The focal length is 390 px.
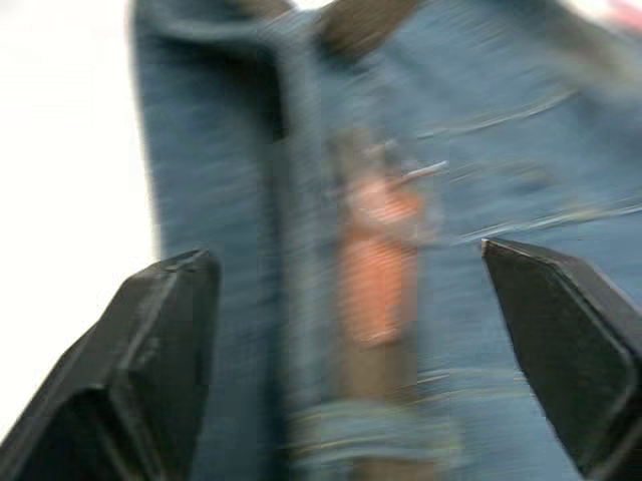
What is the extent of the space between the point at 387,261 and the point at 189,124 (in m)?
0.12

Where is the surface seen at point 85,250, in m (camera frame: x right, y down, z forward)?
(-0.091, 0.006, 0.150)

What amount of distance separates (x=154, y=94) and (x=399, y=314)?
162mm

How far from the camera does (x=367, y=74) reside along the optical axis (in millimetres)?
232

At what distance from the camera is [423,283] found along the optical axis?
0.15 metres

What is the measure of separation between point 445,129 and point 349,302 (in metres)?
0.14

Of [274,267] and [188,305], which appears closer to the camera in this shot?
[188,305]

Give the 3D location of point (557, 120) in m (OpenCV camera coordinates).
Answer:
(0.149, -0.073, 0.250)

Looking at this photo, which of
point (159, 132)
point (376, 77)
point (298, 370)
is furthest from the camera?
point (376, 77)

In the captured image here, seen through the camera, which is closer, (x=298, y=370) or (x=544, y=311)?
(x=544, y=311)

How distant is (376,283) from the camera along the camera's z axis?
0.14 m

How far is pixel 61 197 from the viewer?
0.537 feet

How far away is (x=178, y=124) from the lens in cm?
18.9

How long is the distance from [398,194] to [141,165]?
0.384ft

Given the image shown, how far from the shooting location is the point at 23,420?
0.05 metres

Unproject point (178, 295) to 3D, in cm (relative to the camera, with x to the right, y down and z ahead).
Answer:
(-2.6, 1.1, 7.1)

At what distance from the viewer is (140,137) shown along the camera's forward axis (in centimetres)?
19.1

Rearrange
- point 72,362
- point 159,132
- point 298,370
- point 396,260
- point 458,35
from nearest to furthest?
point 72,362, point 298,370, point 396,260, point 159,132, point 458,35

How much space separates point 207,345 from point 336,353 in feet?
0.15

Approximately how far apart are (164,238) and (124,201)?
0.03 meters

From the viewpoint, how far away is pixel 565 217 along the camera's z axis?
19.3cm

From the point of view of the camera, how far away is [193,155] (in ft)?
0.58

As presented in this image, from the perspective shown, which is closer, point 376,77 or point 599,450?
point 599,450
